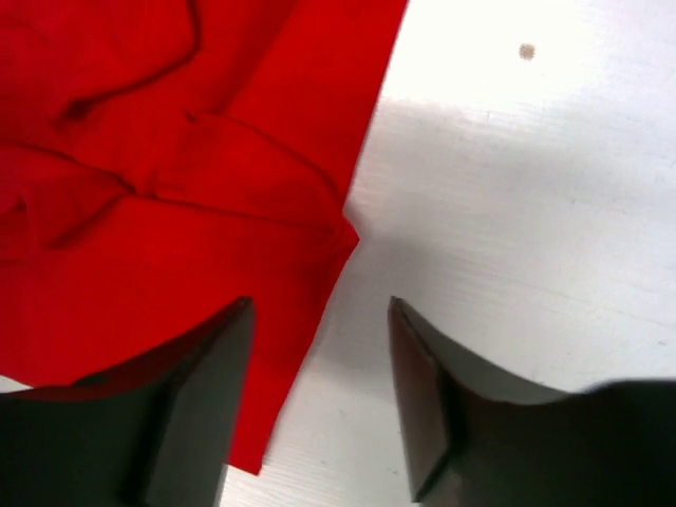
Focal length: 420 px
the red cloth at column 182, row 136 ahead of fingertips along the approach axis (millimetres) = 83
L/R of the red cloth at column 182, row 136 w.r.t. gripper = left
